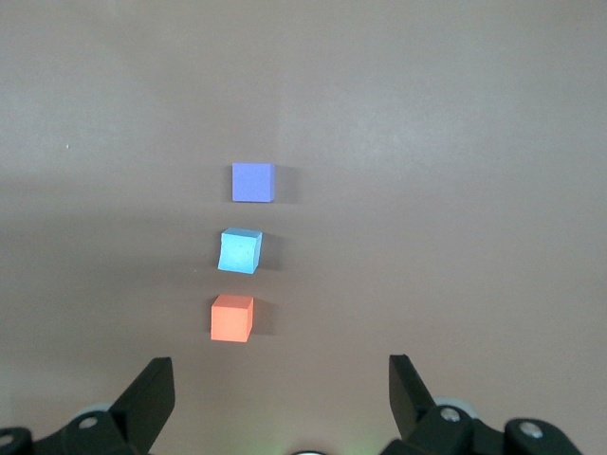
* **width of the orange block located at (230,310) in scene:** 6.7 cm
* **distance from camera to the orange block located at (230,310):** 61.7 cm
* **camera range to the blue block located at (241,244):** 59.7 cm
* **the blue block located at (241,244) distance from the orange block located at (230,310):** 11.6 cm
